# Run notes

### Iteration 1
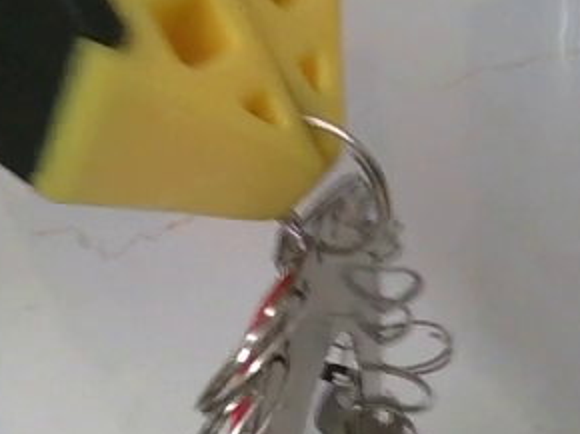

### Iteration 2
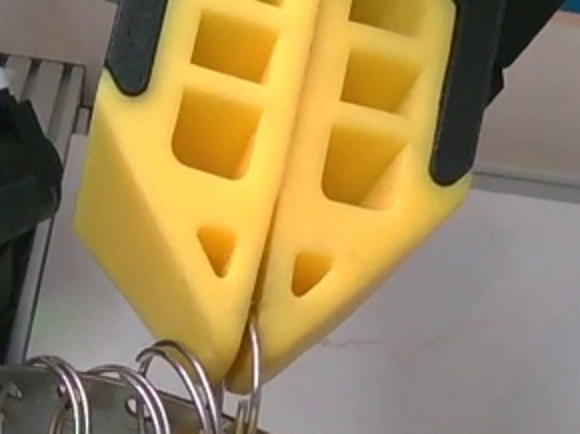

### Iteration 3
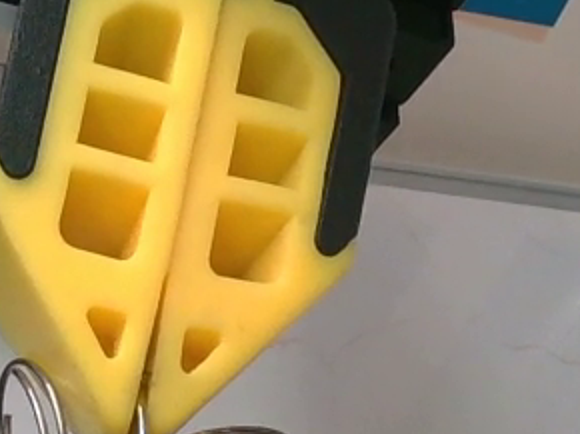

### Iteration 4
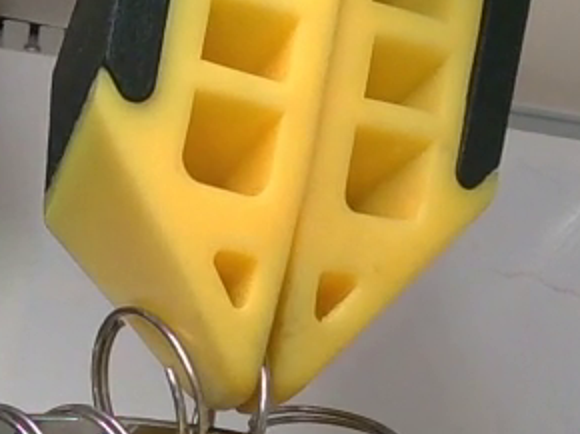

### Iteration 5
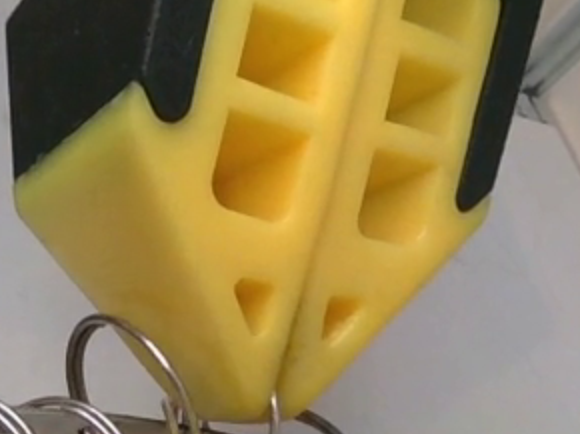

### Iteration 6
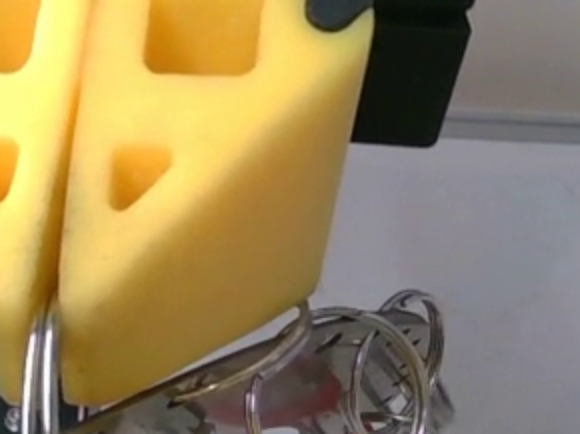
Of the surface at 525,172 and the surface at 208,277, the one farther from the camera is the surface at 525,172.
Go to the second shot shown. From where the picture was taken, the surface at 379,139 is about four inches away.
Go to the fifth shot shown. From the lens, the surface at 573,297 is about twenty-eight inches away.
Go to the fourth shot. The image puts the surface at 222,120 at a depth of three inches.
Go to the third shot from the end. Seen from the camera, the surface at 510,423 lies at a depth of twenty inches.
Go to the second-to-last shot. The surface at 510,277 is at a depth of twenty-seven inches.
